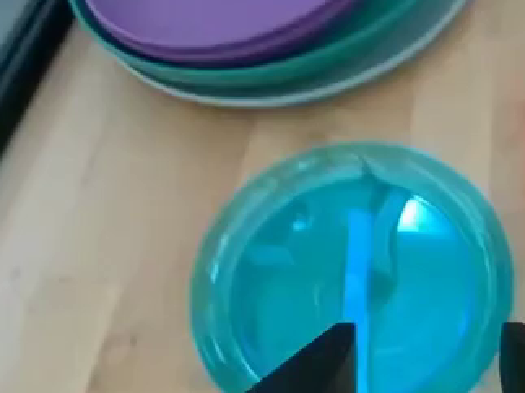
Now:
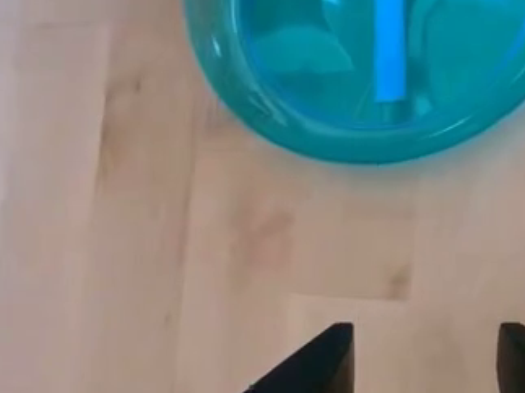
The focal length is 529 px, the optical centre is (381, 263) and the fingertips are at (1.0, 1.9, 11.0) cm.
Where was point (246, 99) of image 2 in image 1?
[227, 371]
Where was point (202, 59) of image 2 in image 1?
[196, 331]
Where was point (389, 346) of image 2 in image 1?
out of view
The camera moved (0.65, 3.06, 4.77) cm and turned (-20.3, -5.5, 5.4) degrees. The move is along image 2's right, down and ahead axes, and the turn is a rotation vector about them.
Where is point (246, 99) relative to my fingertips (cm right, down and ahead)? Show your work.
In image 1: (227, 371)
Lens distortion: small
Without the rotation = (227, 371) rotated by (20.3, 5.5, -5.4) degrees = (284, 193)
Disparity in y = 193 - 99 = 94 px
Pixels from centre = 193 - 263 = -70 px
Depth = (focal length · move down - pixels from centre · move ahead) / disparity = (529 · 3.06 - (-70) · 4.77) / 94 = (1618.74 - (-333.9)) / 94 = 1952.64 / 94 = 20.8 cm
Right of the camera = (x - centre x) · depth / focal length = (246 - 381) · 20.8 / 529 = -5.3 cm
Down from the camera = (y - centre y) · depth / focal length = (99 - 263) · 20.8 / 529 = -6.4 cm
From the fingertips = (right, down, depth) - fingertips = (-5.3, -6.4, 20.8) - (1.0, 1.9, 11.0) = (-6.3, -8.3, 9.8) cm
Is that point where the fingertips would close? no
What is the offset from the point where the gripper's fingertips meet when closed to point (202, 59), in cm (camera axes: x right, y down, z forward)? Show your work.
In image 1: (196, 331)
Lens distortion: small
Without the rotation = (196, 331) rotated by (20.3, 5.5, -5.4) degrees = (248, 157)
Disparity in y = 157 - 59 = 98 px
Pixels from centre = 157 - 263 = -106 px
Depth = (focal length · move down - pixels from centre · move ahead) / disparity = (529 · 3.06 - (-106) · 4.77) / 98 = (1618.74 - (-505.62)) / 98 = 2124.36 / 98 = 21.7 cm
Right of the camera = (x - centre x) · depth / focal length = (202 - 381) · 21.7 / 529 = -7.3 cm
Down from the camera = (y - centre y) · depth / focal length = (59 - 263) · 21.7 / 529 = -8.4 cm
From the fingertips = (right, down, depth) - fingertips = (-7.3, -8.4, 21.7) - (1.0, 1.9, 11.0) = (-8.3, -10.3, 10.7) cm
Is that point where the fingertips would close? no
